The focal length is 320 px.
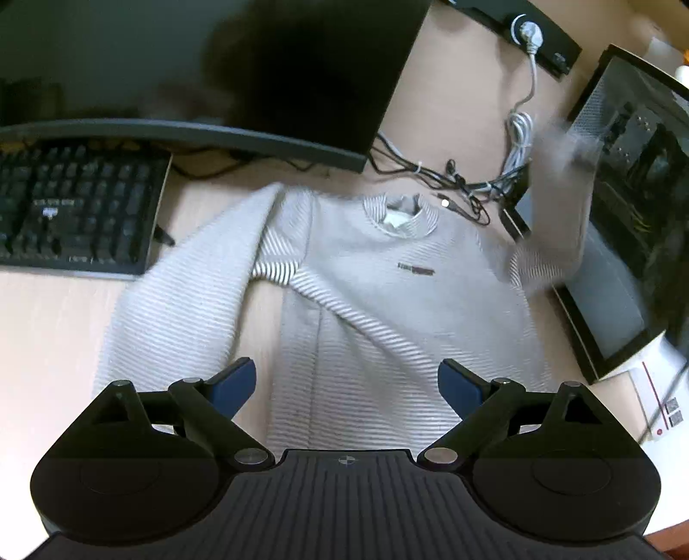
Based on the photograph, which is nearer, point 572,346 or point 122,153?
point 122,153

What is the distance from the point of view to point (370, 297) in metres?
0.301

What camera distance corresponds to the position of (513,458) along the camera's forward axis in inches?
2.14

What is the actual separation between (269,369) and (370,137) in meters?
0.209

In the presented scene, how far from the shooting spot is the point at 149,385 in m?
0.185

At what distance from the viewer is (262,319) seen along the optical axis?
0.255m

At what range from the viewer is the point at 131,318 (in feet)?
0.685

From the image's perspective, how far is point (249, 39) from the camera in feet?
0.596

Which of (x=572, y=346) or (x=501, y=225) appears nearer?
(x=572, y=346)

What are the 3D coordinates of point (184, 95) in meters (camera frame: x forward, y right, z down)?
(0.202, -0.131, -0.151)

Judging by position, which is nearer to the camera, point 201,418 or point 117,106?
point 201,418

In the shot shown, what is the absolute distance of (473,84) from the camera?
1.356 ft

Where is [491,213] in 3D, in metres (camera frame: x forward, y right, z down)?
(0.551, 0.270, -0.131)

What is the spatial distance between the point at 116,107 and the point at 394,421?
34.9 centimetres

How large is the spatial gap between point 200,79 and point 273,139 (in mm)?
84

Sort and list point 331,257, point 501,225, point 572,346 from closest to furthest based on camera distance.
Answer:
point 331,257, point 572,346, point 501,225

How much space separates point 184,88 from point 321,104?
11.5 cm

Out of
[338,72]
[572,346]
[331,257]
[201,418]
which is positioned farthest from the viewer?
[572,346]

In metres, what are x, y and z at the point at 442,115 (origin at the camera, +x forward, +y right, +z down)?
(0.456, 0.154, -0.272)

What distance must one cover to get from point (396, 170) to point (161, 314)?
1.302 ft

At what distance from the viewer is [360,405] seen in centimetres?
23.3

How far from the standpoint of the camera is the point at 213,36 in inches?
6.78

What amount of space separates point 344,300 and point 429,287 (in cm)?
11.1
